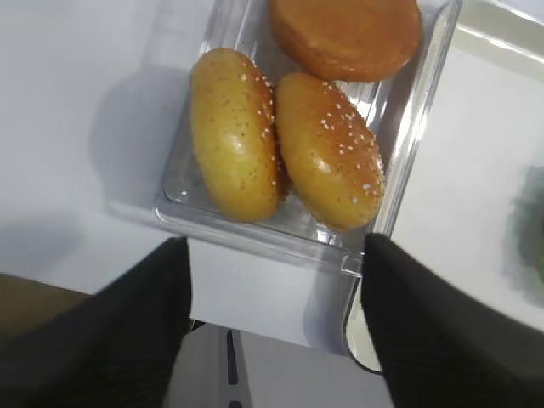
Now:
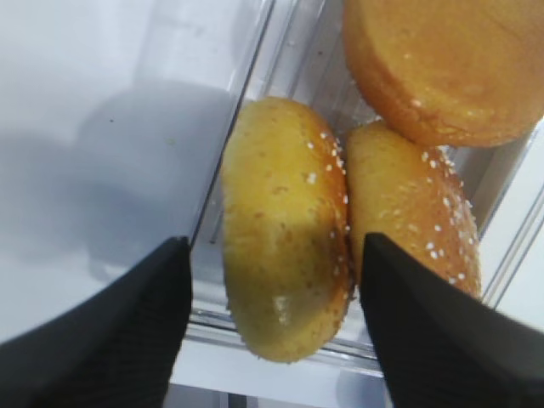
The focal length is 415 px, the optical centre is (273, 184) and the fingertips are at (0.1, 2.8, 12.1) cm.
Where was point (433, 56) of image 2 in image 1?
[320, 21]
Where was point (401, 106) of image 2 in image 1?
[302, 48]
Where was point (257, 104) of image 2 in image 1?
[208, 53]
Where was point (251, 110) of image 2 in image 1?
[204, 57]
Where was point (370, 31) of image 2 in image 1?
[280, 6]
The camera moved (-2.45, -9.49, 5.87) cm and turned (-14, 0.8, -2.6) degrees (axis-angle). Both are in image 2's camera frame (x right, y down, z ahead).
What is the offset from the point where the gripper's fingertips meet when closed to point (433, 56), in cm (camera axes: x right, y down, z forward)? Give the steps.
In image 1: (320, 21)
Lens distortion: small
With the camera's turn undone = (320, 21) rotated by (14, -0.8, 2.6) degrees = (331, -108)
Shift in y = -108 - 56 = -164 px
Pixels from centre = -108 - 184 = -292 px
Depth = (focal length * move down - pixels from centre * move ahead) / shift = (415 * (-9.49) - (-292) * 5.87) / (-164) = (-3938.35 - (-1714.04)) / (-164) = -2224.31 / (-164) = 13.6 cm
Right of the camera = (x - centre x) * depth / focal length = (433 - 273) * 13.6 / 415 = 5.2 cm
Down from the camera = (y - centre y) * depth / focal length = (56 - 184) * 13.6 / 415 = -4.2 cm
Offset = (right, down, depth) - fingertips = (5.2, -4.2, 13.6) - (0.1, 2.8, 12.1) = (5.1, -7.0, 1.5) cm
If I closed now, would that point be between the fingertips? no
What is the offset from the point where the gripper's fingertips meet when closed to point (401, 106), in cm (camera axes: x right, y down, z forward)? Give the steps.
In image 1: (302, 48)
Lens distortion: small
With the camera's turn undone = (302, 48) rotated by (14, -0.8, 2.6) degrees = (309, -75)
Shift in y = -75 - 106 = -181 px
Pixels from centre = -75 - 184 = -259 px
Depth = (focal length * move down - pixels from centre * move ahead) / shift = (415 * (-9.49) - (-259) * 5.87) / (-181) = (-3938.35 - (-1520.33)) / (-181) = -2418.02 / (-181) = 13.4 cm
Right of the camera = (x - centre x) * depth / focal length = (401 - 273) * 13.4 / 415 = 4.1 cm
Down from the camera = (y - centre y) * depth / focal length = (106 - 184) * 13.4 / 415 = -2.5 cm
Offset = (right, down, depth) - fingertips = (4.1, -2.5, 13.4) - (0.1, 2.8, 12.1) = (4.0, -5.3, 1.3) cm
If I closed now, would that point be between the fingertips? no
